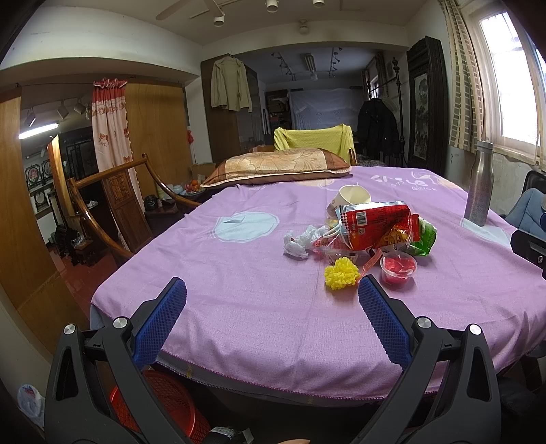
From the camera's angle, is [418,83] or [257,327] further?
[418,83]

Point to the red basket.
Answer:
(164, 403)

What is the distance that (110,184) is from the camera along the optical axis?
0.81m

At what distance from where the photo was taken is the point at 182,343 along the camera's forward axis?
8.34 inches

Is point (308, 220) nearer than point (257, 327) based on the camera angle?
No

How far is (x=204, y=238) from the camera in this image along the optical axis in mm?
469

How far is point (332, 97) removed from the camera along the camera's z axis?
449.0 centimetres

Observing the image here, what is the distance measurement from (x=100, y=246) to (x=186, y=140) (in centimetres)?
214.3

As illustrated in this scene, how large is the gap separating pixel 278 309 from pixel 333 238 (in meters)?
0.13

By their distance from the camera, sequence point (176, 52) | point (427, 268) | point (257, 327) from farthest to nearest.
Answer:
point (176, 52) → point (427, 268) → point (257, 327)

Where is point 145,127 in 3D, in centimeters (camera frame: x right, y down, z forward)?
(-133.1, -95.4, 175.0)

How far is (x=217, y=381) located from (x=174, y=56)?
2630mm

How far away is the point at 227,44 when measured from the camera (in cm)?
198.5

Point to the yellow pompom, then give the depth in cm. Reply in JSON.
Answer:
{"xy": [341, 273], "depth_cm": 26.9}

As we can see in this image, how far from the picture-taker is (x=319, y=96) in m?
4.55

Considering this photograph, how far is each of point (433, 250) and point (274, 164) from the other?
658 mm

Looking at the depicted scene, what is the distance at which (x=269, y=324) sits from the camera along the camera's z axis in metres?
0.24

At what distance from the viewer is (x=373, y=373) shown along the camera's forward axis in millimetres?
152

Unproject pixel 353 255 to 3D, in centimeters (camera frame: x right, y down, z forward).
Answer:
(12.0, 5.6, 30.1)
